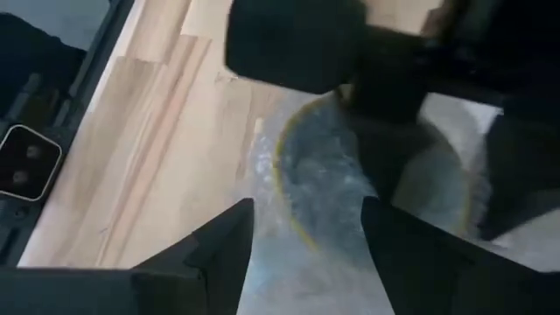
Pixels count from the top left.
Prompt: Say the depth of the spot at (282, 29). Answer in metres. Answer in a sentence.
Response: The spot at (282, 29) sits about 0.08 m away.

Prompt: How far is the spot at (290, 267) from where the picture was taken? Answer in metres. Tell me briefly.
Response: Estimated at 0.21 m.

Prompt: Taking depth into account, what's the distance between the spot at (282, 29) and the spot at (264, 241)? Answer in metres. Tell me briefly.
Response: roughly 0.16 m

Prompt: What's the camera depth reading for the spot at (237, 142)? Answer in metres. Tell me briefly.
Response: 0.24 m, roughly.

